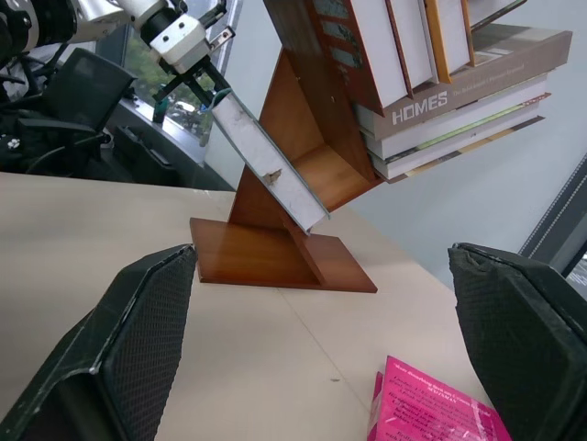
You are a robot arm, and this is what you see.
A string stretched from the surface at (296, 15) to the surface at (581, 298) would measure 394 mm.
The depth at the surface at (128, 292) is 70 mm.
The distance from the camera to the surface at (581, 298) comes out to 66 mm.
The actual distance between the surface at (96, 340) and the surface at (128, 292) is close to 12 mm.
